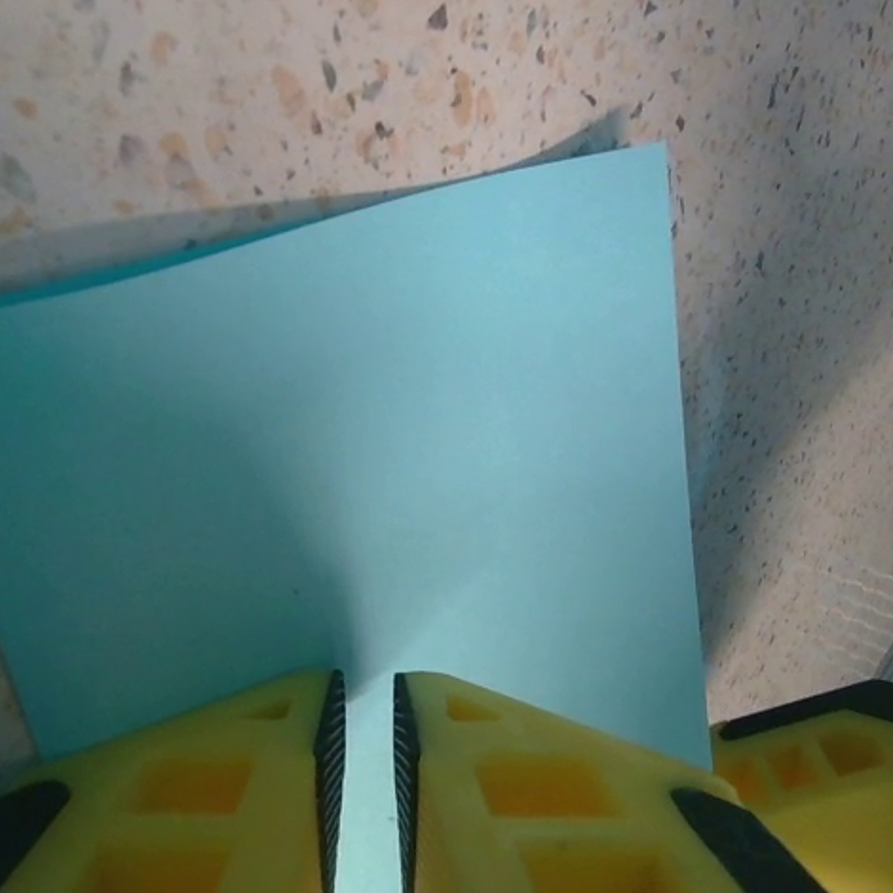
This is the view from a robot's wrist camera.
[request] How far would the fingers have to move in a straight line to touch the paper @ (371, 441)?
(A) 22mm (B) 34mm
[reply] B
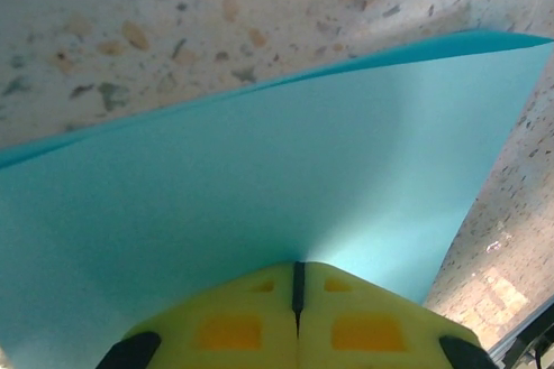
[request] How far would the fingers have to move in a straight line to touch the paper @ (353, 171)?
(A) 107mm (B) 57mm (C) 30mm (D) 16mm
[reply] C
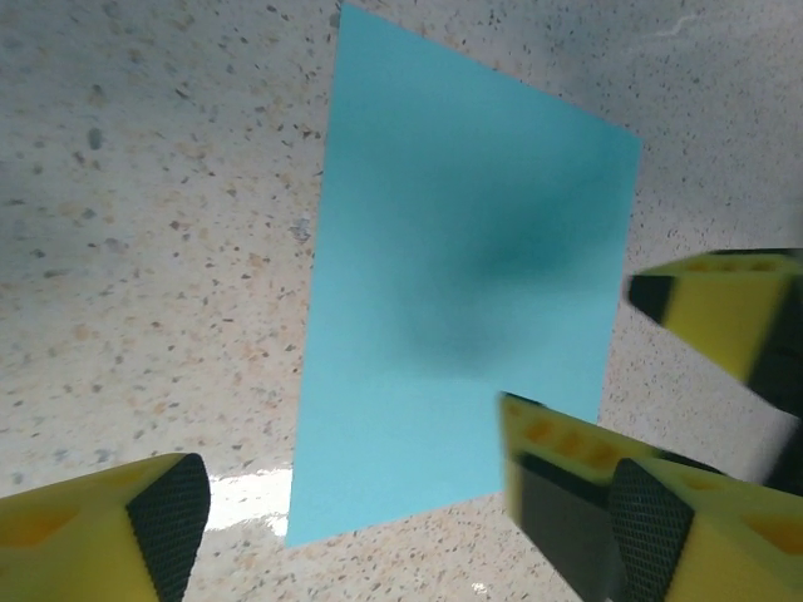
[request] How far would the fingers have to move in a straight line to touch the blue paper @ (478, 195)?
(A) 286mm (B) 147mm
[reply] B
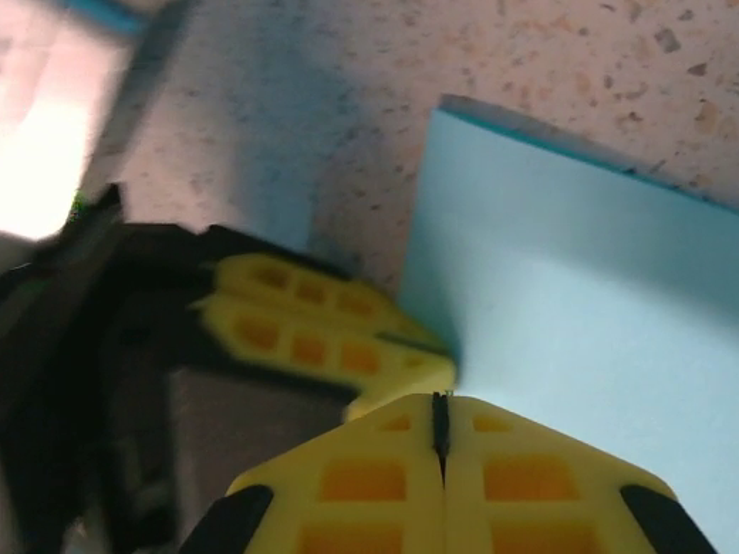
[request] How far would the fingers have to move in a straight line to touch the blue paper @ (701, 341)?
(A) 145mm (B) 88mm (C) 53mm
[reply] C
